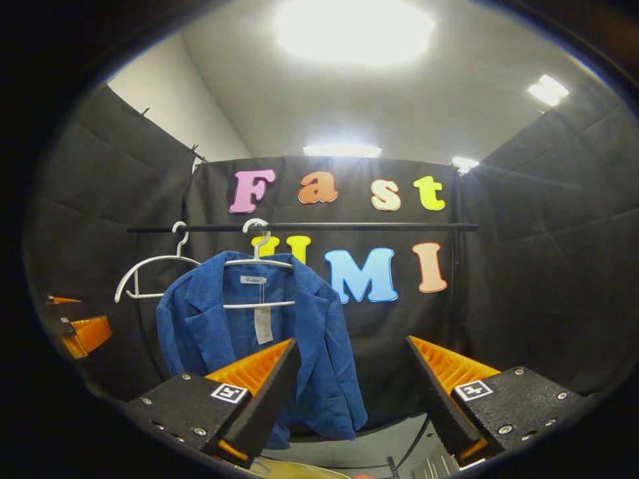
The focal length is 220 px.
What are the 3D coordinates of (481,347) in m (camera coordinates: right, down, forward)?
(0.763, 0.607, 0.687)

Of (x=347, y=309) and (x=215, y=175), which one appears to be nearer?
(x=347, y=309)

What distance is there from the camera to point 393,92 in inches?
63.37

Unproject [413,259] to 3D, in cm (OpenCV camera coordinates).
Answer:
(47.9, 11.4, 101.3)

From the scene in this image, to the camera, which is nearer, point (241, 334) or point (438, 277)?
point (241, 334)

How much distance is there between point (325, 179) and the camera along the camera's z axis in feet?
3.91

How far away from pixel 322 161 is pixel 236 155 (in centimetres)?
193.6

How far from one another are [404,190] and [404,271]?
543mm

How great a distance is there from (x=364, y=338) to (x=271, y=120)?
267.3 cm

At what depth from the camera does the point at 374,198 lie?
1144mm

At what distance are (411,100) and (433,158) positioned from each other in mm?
1376

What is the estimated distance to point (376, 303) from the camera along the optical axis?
967mm

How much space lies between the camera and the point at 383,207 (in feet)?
3.69

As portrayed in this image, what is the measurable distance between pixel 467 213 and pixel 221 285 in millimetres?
1247

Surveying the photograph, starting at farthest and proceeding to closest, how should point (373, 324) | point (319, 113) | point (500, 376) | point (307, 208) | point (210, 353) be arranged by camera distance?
point (319, 113), point (307, 208), point (373, 324), point (210, 353), point (500, 376)

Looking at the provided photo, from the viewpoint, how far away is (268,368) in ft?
0.36

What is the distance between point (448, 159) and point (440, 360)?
11.658 ft

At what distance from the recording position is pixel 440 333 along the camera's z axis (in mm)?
896

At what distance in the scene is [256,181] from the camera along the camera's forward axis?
1.21 meters

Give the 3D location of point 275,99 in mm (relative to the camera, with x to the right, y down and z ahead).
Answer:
(-551, -1705, 1815)

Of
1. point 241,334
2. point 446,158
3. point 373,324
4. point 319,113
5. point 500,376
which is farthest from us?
point 446,158

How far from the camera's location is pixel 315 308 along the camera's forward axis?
16.82 inches

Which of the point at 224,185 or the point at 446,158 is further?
the point at 446,158
